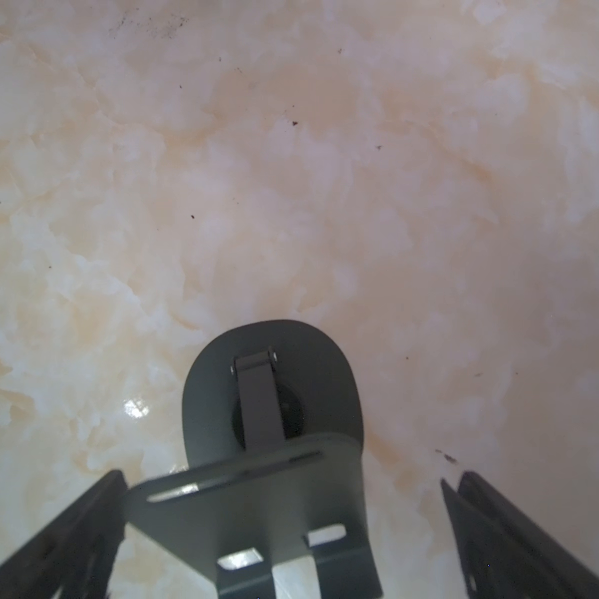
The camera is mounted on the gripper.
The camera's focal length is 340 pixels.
How far into the scene is the empty stand at x=318, y=395, counting from the camera?
(A) 9.1 cm
(B) 15.4 cm
B
How far should you strafe to line up with the empty stand at x=318, y=395? Report lengths in cm.
Right: 1.6 cm
